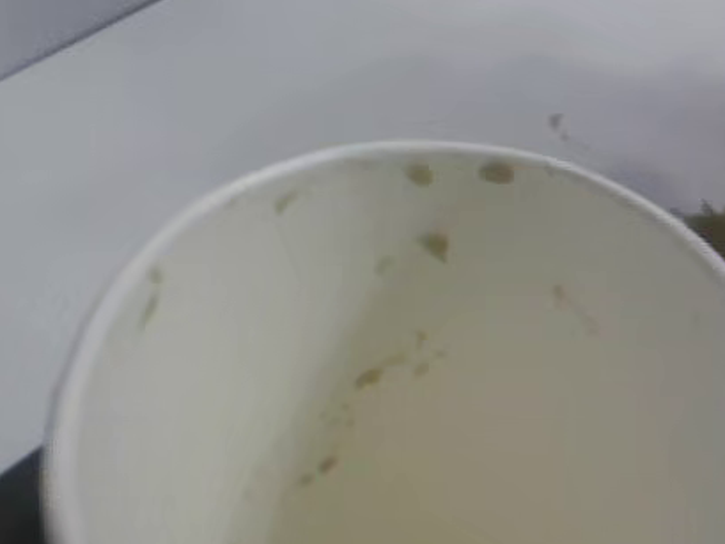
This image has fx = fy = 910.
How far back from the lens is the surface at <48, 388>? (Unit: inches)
I'd estimate 10.3 in.
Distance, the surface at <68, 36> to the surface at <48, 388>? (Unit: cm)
They're about 15.9 cm apart.
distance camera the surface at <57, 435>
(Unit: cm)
8.4 cm from the camera.
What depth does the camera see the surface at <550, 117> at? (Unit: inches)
Depth: 13.4 in.
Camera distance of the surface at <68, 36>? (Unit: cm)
That's 35.9 cm.
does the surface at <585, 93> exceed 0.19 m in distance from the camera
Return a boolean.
true
